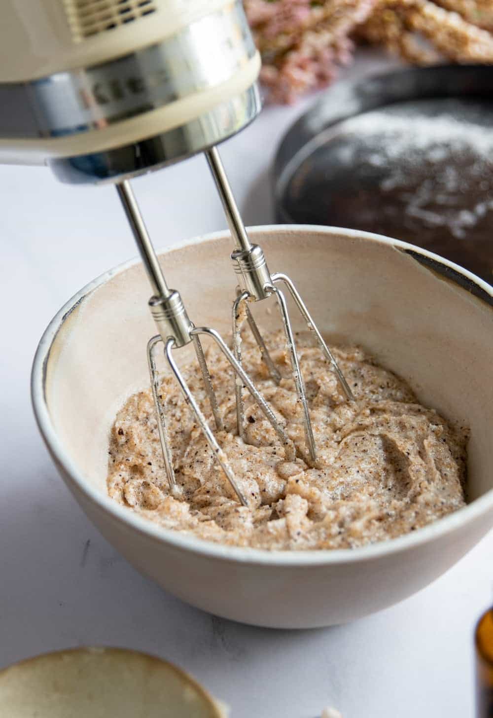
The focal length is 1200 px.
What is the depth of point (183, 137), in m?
0.476
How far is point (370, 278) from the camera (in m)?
0.655
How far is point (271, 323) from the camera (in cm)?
68.2
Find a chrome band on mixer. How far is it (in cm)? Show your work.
Pixel: (162, 143)
Opposite edges: (60, 179), (260, 108)
Size in the image = sqrt((260 - 60)**2 + (179 - 108)**2) = 212 px
Physical size ~ 8.5 cm
Distance = focal length * physical size / size in the image = 1200 * 8.5 / 212 = 48.1 cm
